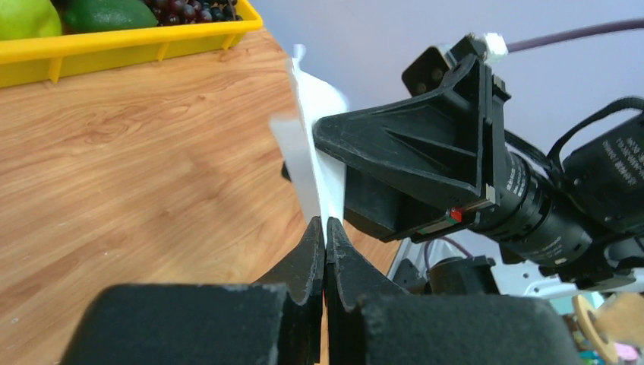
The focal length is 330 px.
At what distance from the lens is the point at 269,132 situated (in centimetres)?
49.5

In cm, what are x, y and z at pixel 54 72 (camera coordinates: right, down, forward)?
(-25.1, -10.4, 29.8)

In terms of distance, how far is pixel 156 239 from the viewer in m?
0.310

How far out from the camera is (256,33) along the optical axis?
610 millimetres

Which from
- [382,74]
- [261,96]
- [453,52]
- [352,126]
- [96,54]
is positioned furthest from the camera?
[382,74]

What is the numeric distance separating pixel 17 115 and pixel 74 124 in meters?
0.040

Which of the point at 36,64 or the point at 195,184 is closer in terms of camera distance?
the point at 36,64

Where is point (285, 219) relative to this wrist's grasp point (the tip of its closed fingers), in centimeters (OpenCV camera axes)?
(-5.5, 2.7, 28.1)

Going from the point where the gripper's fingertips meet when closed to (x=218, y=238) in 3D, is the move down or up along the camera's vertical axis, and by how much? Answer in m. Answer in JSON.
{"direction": "down", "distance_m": 0.040}

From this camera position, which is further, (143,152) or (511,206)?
(143,152)

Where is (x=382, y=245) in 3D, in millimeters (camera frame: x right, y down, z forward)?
(90, 100, 543)

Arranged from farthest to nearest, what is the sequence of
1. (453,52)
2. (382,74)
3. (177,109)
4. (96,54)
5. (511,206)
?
(382,74) > (177,109) > (96,54) > (453,52) > (511,206)

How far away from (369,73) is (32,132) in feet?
1.775

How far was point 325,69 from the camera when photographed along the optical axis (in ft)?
2.299

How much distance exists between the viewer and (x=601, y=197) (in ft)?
0.611

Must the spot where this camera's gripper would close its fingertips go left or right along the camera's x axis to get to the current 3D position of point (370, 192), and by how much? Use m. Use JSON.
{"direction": "right", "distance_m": 0.027}

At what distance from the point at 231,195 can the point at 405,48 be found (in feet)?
1.427

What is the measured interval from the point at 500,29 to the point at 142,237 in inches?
23.61

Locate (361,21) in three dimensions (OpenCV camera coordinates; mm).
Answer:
(65, -314, 627)

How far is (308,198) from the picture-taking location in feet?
0.557

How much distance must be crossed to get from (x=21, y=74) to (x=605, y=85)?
0.744m

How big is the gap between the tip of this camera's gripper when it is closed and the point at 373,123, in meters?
0.054

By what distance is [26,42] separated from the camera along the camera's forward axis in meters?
0.256

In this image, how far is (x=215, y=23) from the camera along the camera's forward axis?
1.416 ft

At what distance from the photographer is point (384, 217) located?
0.195 metres

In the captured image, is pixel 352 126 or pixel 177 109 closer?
pixel 352 126

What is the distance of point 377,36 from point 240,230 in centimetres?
46.1
